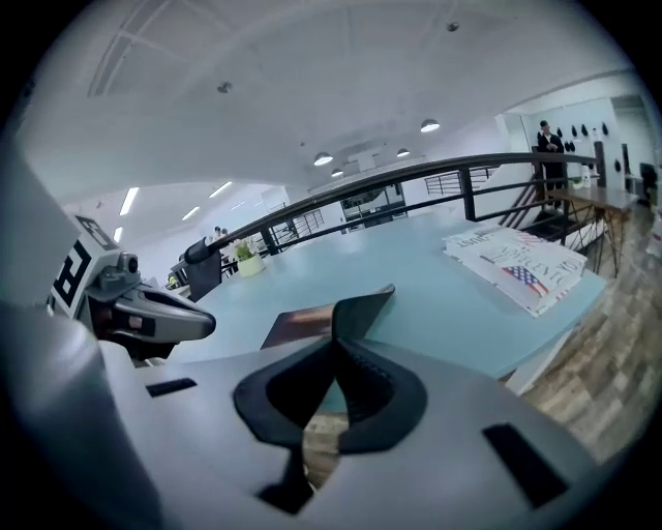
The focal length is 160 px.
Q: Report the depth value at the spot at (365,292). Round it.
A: 29 cm
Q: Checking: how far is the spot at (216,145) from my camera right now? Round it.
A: 211 cm
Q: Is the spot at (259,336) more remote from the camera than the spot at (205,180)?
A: Nope
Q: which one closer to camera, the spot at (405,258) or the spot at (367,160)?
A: The spot at (405,258)
